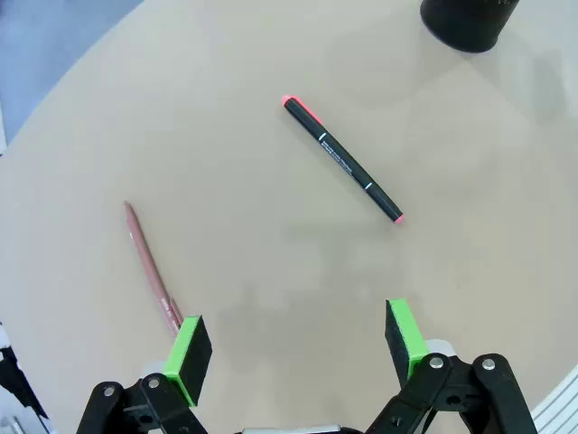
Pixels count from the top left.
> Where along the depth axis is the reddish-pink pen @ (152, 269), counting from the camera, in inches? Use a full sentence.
The reddish-pink pen @ (152, 269) lies at roughly 10.5 inches from the camera.
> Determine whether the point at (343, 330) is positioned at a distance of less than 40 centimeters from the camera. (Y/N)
Y
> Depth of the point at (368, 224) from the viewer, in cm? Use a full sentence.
The depth of the point at (368, 224) is 24.6 centimeters.
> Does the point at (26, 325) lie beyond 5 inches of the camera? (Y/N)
Y
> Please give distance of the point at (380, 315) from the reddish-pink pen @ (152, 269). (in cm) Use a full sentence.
The distance from the point at (380, 315) to the reddish-pink pen @ (152, 269) is 19.4 centimeters.
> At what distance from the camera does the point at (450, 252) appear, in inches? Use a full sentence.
The range from the camera to the point at (450, 252) is 9.2 inches.
